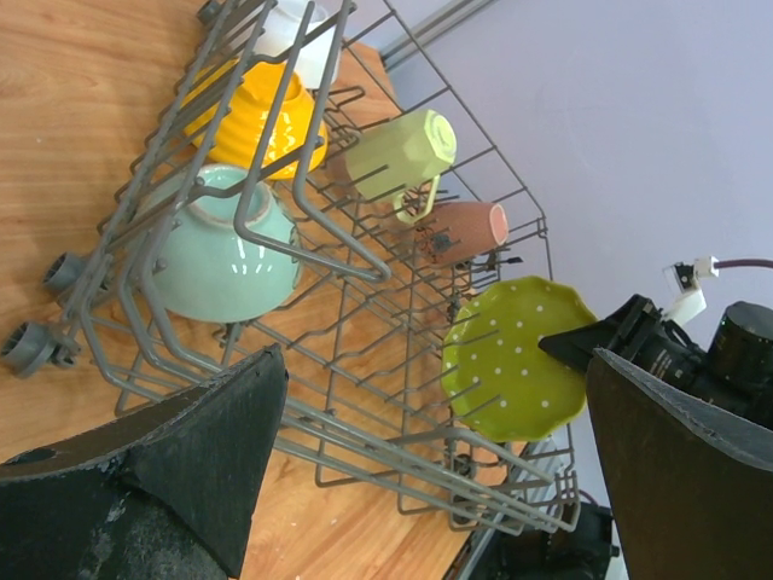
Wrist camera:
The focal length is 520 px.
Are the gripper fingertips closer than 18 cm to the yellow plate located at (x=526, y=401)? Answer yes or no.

no

